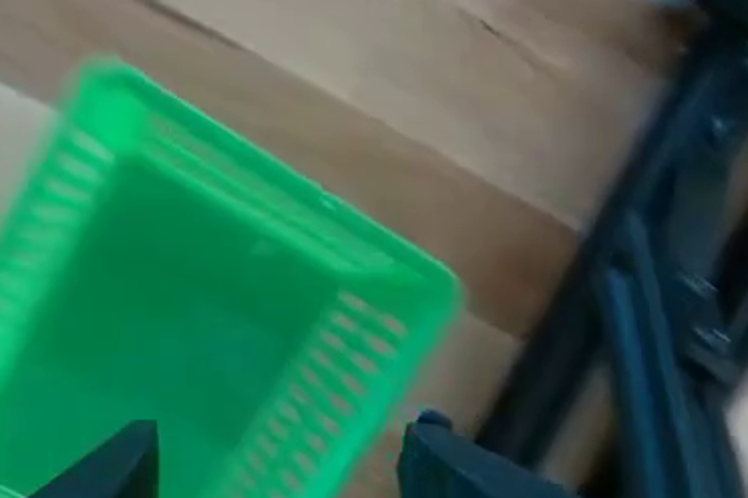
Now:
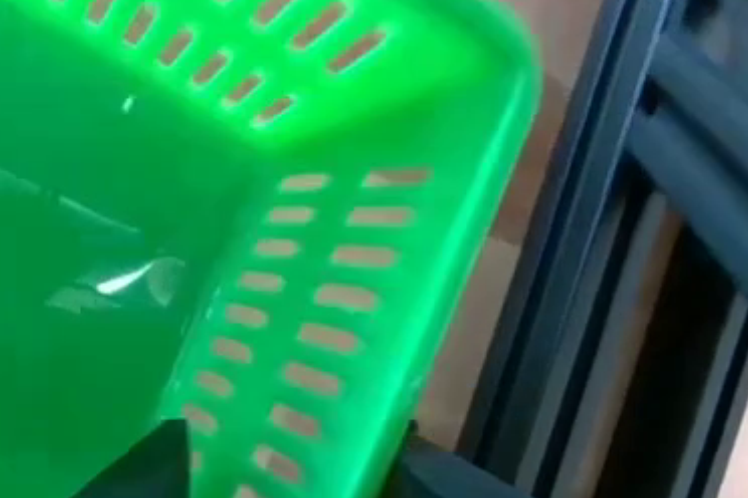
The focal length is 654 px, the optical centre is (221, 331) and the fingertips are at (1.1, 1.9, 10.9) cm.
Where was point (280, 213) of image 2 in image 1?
[341, 318]
